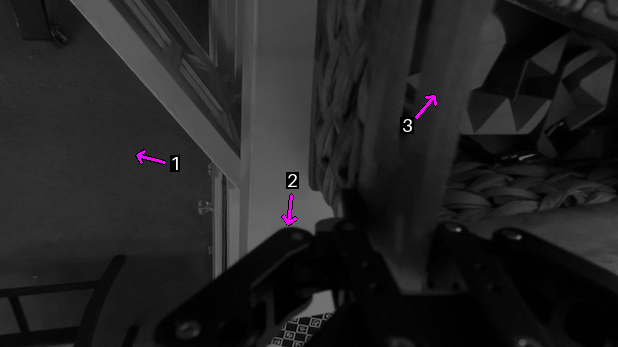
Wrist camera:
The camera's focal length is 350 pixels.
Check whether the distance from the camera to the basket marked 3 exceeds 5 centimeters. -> yep
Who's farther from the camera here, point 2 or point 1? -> point 1
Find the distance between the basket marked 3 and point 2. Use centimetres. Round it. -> 23 centimeters
